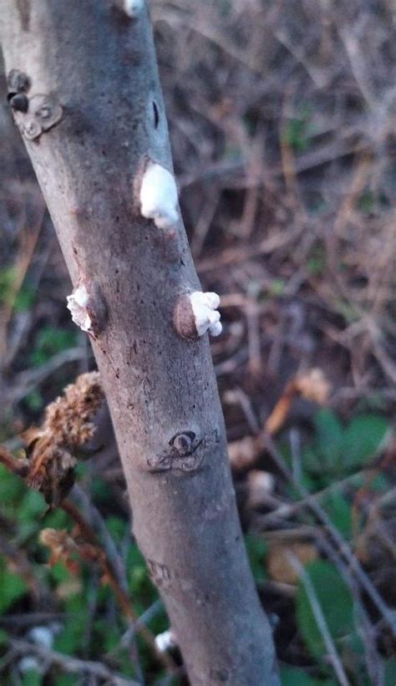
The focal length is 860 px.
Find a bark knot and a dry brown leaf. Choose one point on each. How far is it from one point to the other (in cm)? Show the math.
Bark knot: pixel (183, 452), depth ≈ 18.9 cm
Dry brown leaf: pixel (284, 562), depth ≈ 31.8 cm
Offset in the image plane ≈ 6.7 cm
Depth offset = 31.8 - 18.9 = 12.9 cm
Total distance = √(offset in the image plane² + depth offset²) = √(6.7² + 12.9²) = 14.5 cm
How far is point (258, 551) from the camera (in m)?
0.321
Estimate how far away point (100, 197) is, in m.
0.158
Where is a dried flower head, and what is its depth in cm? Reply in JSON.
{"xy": [63, 437], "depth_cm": 20.0}
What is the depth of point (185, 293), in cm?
16.9
